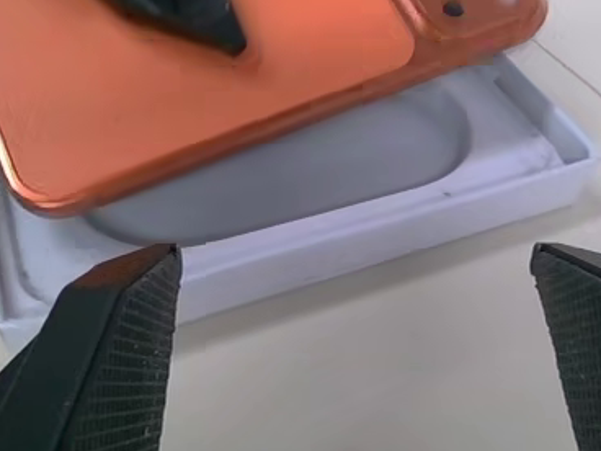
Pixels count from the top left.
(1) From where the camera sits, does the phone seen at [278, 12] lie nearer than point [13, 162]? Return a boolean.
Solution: False
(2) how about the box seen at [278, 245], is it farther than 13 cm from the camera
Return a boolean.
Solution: True
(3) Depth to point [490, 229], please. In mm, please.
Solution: Maybe 205 mm.
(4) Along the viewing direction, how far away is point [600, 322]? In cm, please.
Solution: I'd estimate 8.1 cm.
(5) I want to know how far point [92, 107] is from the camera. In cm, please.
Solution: 16.1 cm, roughly.
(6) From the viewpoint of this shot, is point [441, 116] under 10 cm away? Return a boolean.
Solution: False
